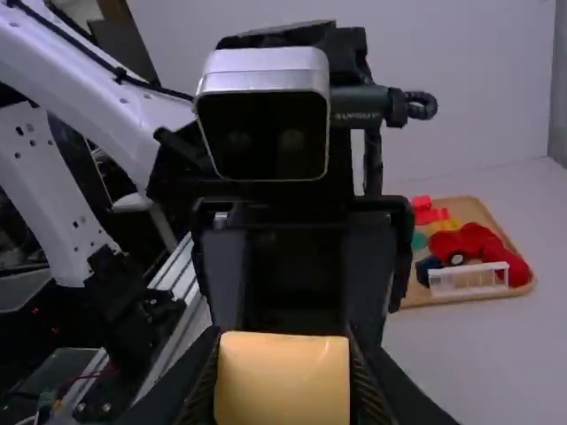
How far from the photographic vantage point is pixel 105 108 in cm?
24.5

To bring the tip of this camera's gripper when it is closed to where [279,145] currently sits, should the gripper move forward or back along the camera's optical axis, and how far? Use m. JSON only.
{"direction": "forward", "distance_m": 0.024}

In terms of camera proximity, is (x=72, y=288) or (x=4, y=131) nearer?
(x=4, y=131)

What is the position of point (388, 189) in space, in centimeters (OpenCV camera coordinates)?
(23.7, -6.1, 79.4)

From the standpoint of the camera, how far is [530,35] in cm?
62.7

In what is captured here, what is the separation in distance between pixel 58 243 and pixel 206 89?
34.1cm

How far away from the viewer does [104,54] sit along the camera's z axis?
0.907ft

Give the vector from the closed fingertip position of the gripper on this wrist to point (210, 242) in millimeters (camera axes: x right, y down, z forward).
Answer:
(-30, -25, 45)

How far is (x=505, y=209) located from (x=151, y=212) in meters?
1.07

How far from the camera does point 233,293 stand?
125 mm

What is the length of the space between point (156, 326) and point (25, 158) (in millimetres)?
290

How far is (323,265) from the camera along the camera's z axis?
0.15m

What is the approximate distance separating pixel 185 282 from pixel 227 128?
557 millimetres

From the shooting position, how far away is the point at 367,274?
0.13 metres

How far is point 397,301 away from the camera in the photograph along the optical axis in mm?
178

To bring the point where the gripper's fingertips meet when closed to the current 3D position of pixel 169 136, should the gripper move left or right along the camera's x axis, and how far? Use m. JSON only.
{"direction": "left", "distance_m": 0.080}

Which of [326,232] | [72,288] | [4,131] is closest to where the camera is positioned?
[326,232]

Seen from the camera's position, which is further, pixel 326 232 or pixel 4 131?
pixel 4 131

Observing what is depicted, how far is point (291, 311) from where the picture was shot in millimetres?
164

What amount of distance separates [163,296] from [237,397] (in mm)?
532

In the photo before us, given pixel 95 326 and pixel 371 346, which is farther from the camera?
pixel 95 326

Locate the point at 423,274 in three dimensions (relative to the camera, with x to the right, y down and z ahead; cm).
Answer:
(19.7, 8.3, 49.3)

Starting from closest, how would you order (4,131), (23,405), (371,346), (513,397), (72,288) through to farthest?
(371,346), (4,131), (513,397), (72,288), (23,405)

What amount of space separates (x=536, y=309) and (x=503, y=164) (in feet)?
1.41

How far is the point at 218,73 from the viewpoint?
109mm

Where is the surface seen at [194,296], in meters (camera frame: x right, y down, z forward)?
(-0.152, 0.134, 0.587)

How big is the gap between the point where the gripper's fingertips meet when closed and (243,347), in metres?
0.02
